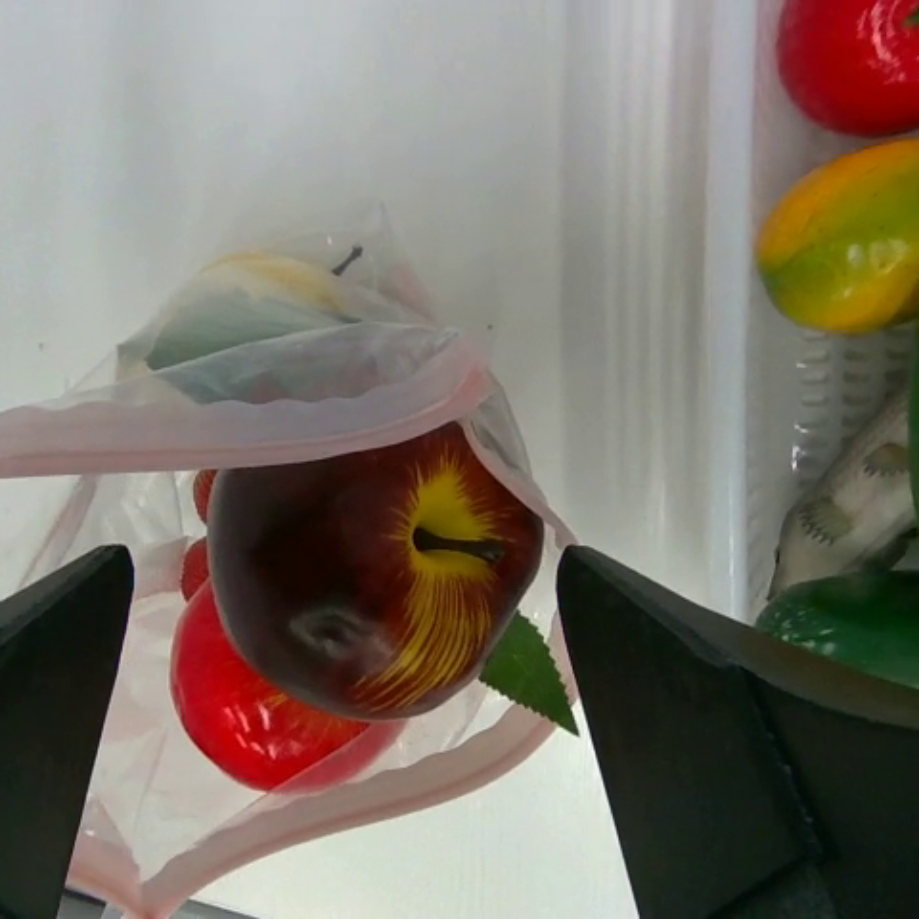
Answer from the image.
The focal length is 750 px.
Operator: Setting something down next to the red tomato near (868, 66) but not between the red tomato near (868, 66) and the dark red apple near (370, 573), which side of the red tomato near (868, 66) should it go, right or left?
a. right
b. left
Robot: a
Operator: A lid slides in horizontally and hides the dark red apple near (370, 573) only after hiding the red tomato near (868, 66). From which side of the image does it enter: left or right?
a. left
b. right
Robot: b
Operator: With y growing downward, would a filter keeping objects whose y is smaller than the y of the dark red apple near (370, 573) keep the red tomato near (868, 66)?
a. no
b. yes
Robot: b
